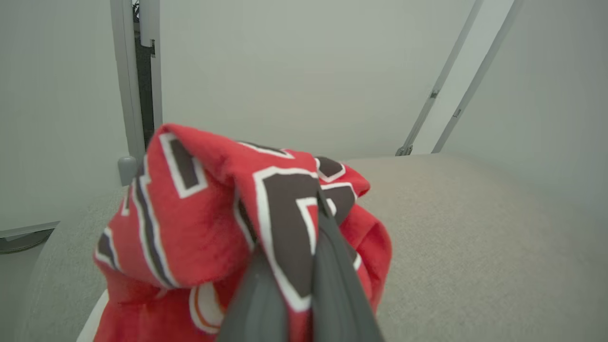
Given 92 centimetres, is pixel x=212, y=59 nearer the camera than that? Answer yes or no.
Yes
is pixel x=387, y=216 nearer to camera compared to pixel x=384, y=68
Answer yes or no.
Yes
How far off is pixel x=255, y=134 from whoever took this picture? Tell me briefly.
Approximately 69.6 centimetres.
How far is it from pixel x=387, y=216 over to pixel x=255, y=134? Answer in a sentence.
I'd say 47.1 centimetres.
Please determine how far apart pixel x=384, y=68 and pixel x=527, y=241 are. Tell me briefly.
Approximately 65.4 centimetres.
